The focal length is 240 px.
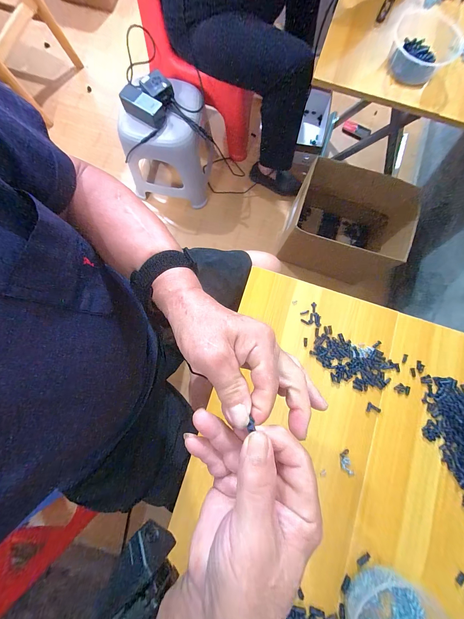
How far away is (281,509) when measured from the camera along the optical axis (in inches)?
6.30

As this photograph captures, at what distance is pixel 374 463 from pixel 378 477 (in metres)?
0.02

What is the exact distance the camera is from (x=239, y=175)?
105.0 cm

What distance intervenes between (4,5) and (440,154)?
6.579ft

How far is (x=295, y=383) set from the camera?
7.90 inches

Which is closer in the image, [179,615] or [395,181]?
[179,615]

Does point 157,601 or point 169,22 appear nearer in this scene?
point 157,601

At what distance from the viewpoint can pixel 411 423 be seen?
429 millimetres

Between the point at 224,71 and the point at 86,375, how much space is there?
3.454 feet

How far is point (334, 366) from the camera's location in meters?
0.44

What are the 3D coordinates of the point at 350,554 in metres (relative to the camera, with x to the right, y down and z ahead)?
(0.193, 0.401, 0.403)

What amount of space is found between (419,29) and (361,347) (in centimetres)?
77.6

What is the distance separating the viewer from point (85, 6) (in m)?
1.32

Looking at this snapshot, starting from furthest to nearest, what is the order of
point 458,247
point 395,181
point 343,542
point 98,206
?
point 395,181 > point 458,247 > point 343,542 > point 98,206

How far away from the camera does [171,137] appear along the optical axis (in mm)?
754

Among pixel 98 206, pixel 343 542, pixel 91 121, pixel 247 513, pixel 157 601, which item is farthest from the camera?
pixel 91 121

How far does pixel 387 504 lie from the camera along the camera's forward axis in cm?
40.3

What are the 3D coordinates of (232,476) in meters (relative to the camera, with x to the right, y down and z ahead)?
(0.000, 0.133, 0.193)

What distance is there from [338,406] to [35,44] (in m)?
2.12

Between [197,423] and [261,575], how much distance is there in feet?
0.29

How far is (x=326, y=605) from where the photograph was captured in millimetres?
390

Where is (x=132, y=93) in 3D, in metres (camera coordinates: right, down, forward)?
(-0.335, -0.720, 0.762)
